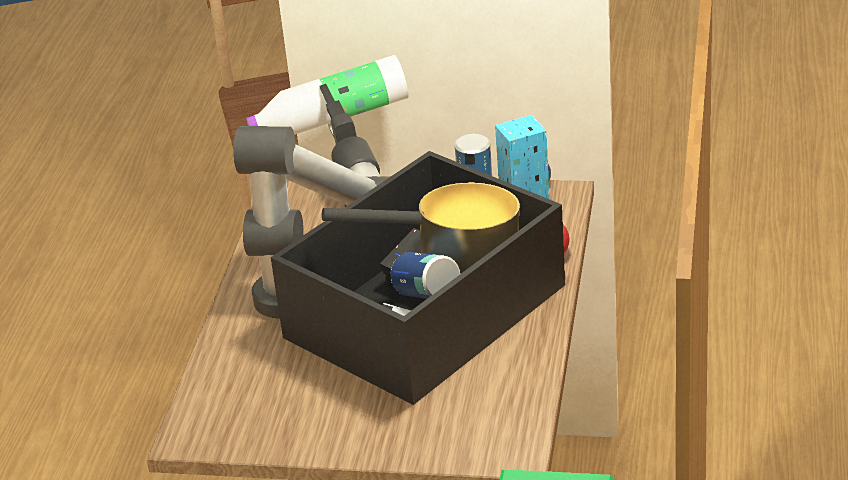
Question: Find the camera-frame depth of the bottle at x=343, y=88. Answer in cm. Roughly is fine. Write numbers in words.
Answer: three hundred fifty-four centimetres

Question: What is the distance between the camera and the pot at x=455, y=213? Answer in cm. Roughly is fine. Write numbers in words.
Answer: three hundred twenty-one centimetres

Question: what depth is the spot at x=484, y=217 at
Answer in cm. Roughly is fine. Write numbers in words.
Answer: three hundred twenty-one centimetres

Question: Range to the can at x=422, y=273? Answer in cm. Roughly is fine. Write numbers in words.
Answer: three hundred centimetres

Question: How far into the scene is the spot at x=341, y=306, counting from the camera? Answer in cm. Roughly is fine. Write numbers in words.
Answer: two hundred ninety-nine centimetres

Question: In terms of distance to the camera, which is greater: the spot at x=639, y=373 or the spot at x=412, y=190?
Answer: the spot at x=639, y=373

